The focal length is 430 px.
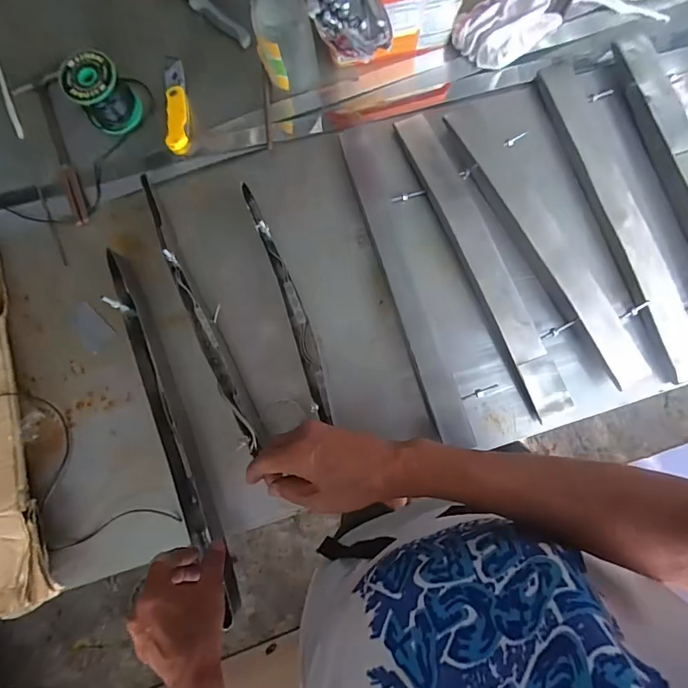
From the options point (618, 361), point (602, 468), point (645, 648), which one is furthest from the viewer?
point (618, 361)

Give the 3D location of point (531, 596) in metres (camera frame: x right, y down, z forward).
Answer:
(0.117, 0.158, 0.271)

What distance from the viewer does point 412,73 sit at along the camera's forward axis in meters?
0.618

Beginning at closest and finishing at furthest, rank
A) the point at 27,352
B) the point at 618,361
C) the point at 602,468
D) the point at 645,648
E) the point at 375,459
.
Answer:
the point at 645,648
the point at 602,468
the point at 375,459
the point at 618,361
the point at 27,352

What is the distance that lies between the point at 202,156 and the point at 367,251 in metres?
0.255

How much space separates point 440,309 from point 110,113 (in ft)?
1.679

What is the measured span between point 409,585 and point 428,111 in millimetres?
554

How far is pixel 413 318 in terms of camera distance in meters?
0.536

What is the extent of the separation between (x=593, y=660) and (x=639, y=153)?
0.603 meters

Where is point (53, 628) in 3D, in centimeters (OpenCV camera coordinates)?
(-88.6, 86.6, 131.5)

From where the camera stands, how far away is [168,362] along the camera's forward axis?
56.1 cm

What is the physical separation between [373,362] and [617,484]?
1.039ft

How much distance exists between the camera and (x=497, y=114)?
1.852ft

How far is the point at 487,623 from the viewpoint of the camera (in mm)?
277

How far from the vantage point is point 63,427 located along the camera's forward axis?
55.4 cm

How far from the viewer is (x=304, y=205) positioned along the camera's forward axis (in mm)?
590

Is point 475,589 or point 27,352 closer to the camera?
point 475,589

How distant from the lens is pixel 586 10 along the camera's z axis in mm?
592

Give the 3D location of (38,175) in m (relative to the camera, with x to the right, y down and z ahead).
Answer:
(-0.414, -0.229, 0.585)

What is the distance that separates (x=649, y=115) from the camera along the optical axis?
21.28 inches

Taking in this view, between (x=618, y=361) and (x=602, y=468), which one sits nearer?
(x=602, y=468)

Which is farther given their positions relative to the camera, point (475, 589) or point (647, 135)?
point (647, 135)

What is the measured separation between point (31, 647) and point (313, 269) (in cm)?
156.7
